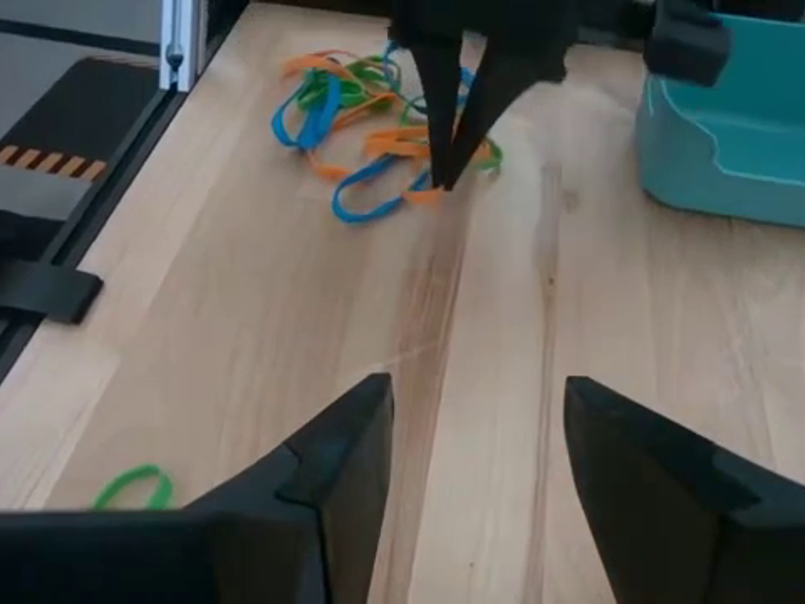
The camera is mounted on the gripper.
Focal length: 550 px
> How much farther forward along the approach axis is the turquoise basket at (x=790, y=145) than the fingertips (m)? Number only.
0.248
> Give the vertical distance between the gripper's pointing direction and the turquoise basket in the hand-mounted camera view. Measure in m.
up by 0.031
> Please report the left/right offset of the turquoise basket from the gripper. Measure in m.
right by 0.209
